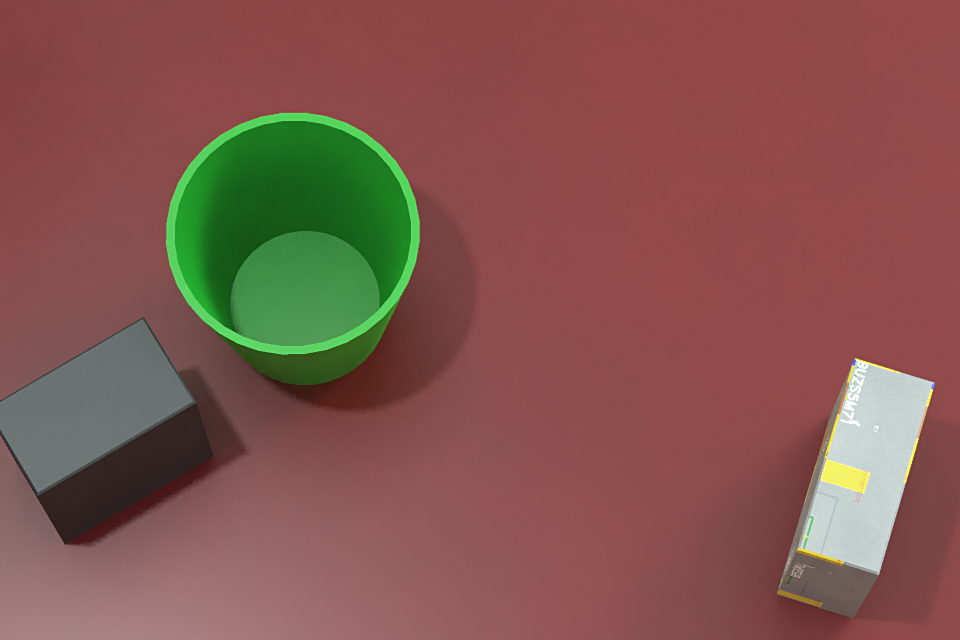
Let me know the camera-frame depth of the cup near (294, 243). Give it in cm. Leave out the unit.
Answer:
124
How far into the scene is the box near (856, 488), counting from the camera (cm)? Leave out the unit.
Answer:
114
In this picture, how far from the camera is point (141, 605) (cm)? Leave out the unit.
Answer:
121
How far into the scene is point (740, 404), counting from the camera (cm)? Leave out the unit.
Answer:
123
